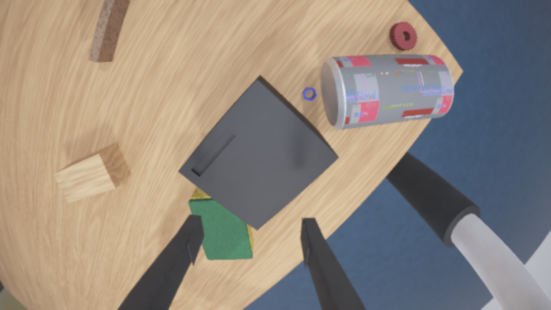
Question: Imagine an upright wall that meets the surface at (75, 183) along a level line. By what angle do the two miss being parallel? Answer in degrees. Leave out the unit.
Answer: 90

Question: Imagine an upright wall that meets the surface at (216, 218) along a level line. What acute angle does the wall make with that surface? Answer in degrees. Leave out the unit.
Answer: 90

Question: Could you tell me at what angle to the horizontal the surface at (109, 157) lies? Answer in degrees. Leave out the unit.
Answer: 90

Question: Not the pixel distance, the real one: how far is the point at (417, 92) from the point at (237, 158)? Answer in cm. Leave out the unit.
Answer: 16

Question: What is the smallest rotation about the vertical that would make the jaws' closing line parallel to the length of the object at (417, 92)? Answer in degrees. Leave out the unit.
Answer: 9

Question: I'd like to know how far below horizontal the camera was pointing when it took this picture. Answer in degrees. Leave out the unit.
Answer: 68

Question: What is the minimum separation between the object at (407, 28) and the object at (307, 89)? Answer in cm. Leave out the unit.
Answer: 10

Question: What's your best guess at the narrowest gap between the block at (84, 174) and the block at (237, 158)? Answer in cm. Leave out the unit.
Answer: 11

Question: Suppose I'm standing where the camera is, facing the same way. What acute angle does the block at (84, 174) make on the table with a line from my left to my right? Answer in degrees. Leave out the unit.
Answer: 15

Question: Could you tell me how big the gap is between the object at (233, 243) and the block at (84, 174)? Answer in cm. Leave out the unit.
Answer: 9

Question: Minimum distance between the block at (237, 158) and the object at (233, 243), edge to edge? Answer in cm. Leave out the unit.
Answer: 1

